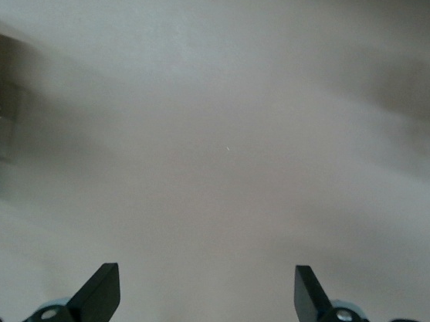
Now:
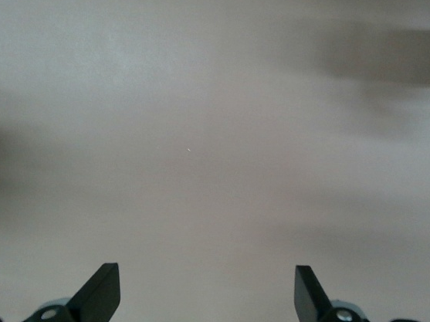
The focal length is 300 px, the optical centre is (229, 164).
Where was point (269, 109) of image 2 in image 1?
[313, 126]
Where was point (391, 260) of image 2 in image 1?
[398, 296]
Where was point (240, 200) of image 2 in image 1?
[266, 206]
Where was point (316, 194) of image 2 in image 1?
[340, 216]
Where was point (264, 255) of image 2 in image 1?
[277, 263]
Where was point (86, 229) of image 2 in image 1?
[117, 201]
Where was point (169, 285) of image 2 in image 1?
[181, 270]
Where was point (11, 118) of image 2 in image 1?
[72, 85]
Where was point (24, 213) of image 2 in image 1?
[64, 174]
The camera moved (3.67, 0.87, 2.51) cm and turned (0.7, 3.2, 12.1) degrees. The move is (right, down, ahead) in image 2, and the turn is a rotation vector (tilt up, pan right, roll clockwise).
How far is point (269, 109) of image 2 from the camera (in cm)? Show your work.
Match in image 1: (313, 126)
Lens distortion: small
Without the rotation = (313, 126) rotated by (-0.7, -3.2, -12.1) degrees = (286, 115)
Disparity in x = 286 - 269 = 17 px
Pixels from centre = 286 - 229 = 57 px
Depth = (focal length · move right - pixels from centre · move ahead) / disparity = (300 · 3.67 - 57 · 2.51) / 17 = (1101 - 143.07) / 17 = 957.93 / 17 = 56.3 cm
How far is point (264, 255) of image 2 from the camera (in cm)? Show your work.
Match in image 1: (277, 263)
Lens distortion: small
Without the rotation = (277, 263) rotated by (-0.7, -3.2, -12.1) degrees = (280, 256)
Disparity in x = 280 - 264 = 16 px
Pixels from centre = 280 - 229 = 51 px
Depth = (focal length · move right - pixels from centre · move ahead) / disparity = (300 · 3.67 - 51 · 2.51) / 16 = (1101 - 128.01) / 16 = 972.99 / 16 = 60.8 cm
